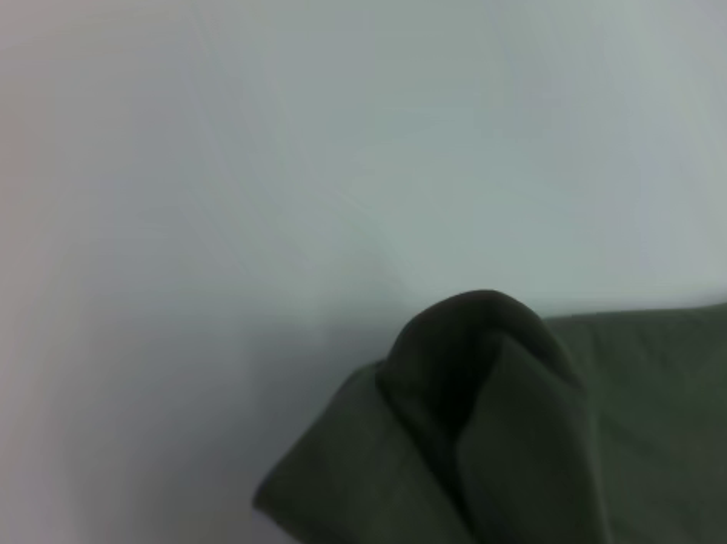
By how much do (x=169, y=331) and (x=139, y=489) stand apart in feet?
0.143

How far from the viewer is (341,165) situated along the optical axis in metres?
0.322

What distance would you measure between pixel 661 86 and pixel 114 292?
0.380 meters

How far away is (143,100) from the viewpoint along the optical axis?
0.280 m

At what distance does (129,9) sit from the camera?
0.961 feet

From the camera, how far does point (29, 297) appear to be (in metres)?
0.229

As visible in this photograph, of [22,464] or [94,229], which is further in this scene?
[94,229]

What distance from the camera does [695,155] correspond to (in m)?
0.510

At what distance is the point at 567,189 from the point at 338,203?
13.8 centimetres

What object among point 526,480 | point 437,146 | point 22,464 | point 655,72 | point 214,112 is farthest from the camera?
point 655,72

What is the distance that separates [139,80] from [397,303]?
4.23 inches

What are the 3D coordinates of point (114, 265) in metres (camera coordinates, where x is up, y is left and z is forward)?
(0.002, 0.066, 0.248)

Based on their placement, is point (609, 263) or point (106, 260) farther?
point (609, 263)

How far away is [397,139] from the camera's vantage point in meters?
0.348

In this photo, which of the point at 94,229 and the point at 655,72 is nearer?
the point at 94,229

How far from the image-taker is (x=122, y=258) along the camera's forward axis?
0.821 feet

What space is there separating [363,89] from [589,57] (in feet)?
0.593

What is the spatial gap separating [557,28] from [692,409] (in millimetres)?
208

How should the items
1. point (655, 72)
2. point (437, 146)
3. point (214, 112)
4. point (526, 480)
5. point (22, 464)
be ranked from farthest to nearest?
point (655, 72) → point (437, 146) → point (214, 112) → point (526, 480) → point (22, 464)

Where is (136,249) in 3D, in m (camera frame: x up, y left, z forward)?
(0.006, 0.062, 0.254)

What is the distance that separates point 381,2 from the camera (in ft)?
1.262

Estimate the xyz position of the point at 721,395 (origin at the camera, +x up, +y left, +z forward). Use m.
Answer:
(-0.050, -0.145, 0.383)

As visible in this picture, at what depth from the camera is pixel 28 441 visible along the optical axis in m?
0.214
